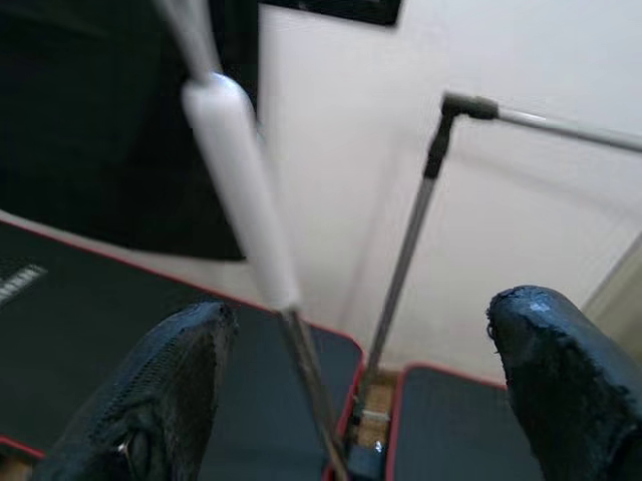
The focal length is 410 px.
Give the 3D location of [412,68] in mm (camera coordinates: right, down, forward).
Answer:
(128, -233, 562)

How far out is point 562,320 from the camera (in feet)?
0.252

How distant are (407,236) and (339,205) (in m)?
0.180

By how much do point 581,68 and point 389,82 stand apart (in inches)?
9.91

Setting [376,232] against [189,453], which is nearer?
[189,453]

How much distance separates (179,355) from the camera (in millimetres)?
76

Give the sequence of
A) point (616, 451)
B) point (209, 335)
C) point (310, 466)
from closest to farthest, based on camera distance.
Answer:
point (616, 451), point (209, 335), point (310, 466)

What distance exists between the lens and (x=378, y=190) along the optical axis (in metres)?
0.682

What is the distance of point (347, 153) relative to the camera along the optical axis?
649mm

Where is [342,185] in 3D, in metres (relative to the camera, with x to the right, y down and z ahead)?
(0.038, -0.085, 0.686)

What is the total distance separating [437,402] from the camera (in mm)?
512

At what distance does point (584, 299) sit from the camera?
31.22 inches

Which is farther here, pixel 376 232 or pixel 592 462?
pixel 376 232

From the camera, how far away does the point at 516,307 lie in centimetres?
8.7

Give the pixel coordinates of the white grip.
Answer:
(242, 191)

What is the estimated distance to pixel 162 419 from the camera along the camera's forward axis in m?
0.067

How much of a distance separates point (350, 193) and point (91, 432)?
25.45 inches
